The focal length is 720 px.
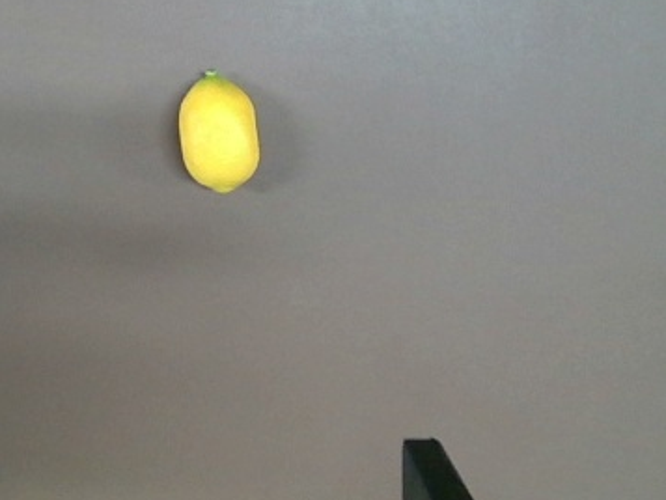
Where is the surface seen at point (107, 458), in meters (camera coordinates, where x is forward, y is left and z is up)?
(0.649, 0.204, -0.188)

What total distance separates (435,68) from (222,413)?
346mm

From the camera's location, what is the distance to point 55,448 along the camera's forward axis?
642 mm

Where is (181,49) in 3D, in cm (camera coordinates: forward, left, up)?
(55.2, 11.9, 15.9)

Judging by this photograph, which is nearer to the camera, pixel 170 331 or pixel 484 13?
pixel 484 13

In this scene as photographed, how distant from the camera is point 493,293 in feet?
2.085

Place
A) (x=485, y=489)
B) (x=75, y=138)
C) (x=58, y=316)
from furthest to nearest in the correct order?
(x=485, y=489)
(x=58, y=316)
(x=75, y=138)

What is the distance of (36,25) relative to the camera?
534mm

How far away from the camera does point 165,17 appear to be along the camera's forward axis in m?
0.543

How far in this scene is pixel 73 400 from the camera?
630 mm

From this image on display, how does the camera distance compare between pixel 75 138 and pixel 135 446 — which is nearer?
pixel 75 138

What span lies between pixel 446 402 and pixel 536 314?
108mm

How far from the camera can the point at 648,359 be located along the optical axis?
2.182ft

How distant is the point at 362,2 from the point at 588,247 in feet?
0.904

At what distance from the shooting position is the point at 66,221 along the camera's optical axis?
22.93 inches

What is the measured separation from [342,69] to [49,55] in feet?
0.768

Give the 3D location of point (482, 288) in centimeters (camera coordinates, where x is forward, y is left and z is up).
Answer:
(63.3, -12.3, -3.1)

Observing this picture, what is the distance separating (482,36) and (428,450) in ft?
1.581

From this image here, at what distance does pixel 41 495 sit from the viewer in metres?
0.655

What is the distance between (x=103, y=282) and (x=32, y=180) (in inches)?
4.13

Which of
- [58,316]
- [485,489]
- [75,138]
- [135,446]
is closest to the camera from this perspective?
[75,138]

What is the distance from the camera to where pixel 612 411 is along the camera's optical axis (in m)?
0.678
